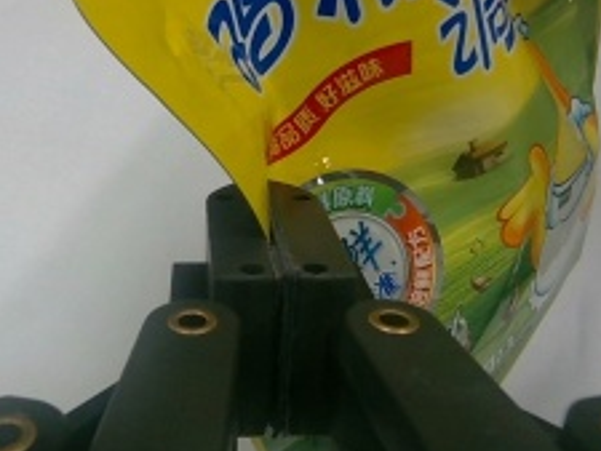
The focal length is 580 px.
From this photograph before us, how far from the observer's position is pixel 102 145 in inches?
11.26

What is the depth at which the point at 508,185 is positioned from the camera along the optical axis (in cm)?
12.6

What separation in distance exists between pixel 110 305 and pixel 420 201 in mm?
149

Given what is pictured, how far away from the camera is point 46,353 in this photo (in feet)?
0.677

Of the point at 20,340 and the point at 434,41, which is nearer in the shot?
the point at 434,41

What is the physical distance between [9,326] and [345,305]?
178 millimetres

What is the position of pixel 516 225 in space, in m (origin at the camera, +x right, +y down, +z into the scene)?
(0.045, 0.000, 0.129)

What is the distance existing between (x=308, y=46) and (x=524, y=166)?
0.055 metres

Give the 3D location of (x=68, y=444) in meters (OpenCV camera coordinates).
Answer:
(-0.024, 0.023, 0.057)

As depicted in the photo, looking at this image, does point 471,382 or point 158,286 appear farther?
point 158,286

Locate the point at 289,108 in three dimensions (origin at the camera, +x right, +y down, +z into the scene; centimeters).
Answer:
(-0.2, -2.2, 10.9)

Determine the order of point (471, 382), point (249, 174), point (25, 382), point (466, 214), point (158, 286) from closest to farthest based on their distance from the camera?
point (471, 382) → point (249, 174) → point (466, 214) → point (25, 382) → point (158, 286)

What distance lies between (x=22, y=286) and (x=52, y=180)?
63 millimetres

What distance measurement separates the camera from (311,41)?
10.5cm

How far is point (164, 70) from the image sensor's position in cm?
8.9

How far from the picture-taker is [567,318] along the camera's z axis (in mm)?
236

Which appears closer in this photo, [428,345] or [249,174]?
[428,345]

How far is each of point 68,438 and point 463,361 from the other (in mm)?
46

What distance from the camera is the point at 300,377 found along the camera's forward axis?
8.5cm

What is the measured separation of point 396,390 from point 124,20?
0.064 metres

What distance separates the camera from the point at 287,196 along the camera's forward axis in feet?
0.355

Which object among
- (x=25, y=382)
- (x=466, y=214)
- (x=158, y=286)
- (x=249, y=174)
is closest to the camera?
(x=249, y=174)

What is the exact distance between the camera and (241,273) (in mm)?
84
